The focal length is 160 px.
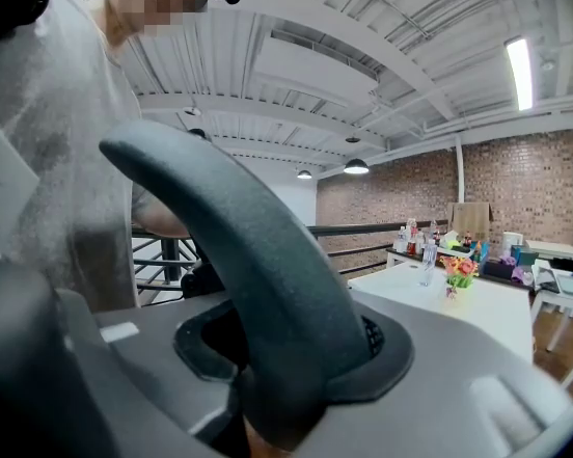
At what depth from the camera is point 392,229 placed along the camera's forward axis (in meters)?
1.378

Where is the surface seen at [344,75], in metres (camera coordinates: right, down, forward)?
(0.639, -1.727, 1.219)

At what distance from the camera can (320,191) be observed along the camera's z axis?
6510mm

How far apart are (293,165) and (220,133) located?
303.4 centimetres

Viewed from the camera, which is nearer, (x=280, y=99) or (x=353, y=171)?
(x=280, y=99)

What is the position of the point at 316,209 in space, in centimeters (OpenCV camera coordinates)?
(125.7, -83.1, 653.7)

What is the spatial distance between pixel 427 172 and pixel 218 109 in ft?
13.847

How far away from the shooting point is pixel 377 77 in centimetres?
123.9

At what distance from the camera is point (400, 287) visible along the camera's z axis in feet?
2.105

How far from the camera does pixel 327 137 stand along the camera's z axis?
11.894ft

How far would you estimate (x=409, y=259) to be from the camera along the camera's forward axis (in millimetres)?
1086

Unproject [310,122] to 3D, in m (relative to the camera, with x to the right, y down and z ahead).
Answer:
(0.452, -2.036, 2.566)

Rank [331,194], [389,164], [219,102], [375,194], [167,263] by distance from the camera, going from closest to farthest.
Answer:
[167,263] < [219,102] < [389,164] < [375,194] < [331,194]

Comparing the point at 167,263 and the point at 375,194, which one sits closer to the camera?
the point at 167,263

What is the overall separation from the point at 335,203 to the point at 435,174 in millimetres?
3477

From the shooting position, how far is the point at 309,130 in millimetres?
3308

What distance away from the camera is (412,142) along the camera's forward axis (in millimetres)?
2632

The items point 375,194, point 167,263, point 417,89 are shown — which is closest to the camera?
point 167,263

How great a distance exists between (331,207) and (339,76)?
4.789m

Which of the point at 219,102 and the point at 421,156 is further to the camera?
the point at 421,156

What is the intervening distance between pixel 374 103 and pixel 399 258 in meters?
2.143

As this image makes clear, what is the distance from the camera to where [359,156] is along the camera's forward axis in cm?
438.9

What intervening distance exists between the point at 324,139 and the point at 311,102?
1.717 meters
